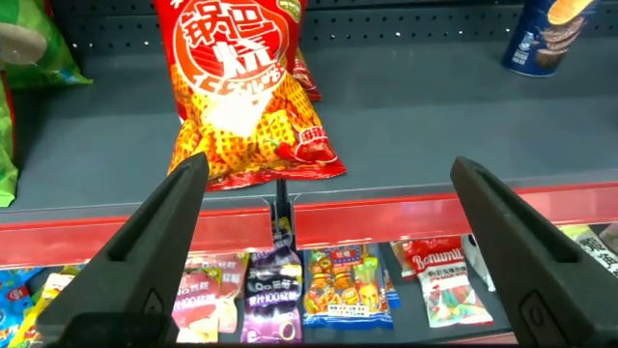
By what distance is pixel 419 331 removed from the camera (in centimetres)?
57.3

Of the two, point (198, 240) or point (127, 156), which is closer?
point (198, 240)

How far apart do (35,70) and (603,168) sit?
0.590 metres

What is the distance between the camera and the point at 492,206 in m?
0.100

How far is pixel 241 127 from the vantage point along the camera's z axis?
229 mm

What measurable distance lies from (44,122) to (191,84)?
0.223 m

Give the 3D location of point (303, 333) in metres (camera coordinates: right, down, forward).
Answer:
(-0.011, 0.270, 0.560)

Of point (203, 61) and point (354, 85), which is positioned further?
point (354, 85)

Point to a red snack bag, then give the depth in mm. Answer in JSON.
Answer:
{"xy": [241, 97], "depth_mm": 230}

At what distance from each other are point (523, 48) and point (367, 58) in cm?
19.2

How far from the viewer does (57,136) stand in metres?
0.318

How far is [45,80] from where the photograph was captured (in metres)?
0.370

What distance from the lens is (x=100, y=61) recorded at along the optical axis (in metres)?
0.429

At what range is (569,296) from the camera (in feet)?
0.229

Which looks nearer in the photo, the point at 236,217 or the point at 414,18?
the point at 236,217

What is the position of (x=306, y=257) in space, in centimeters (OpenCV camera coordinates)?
(-0.6, 15.5, 63.3)

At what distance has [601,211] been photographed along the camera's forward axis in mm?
279

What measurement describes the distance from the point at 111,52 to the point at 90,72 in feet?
0.188
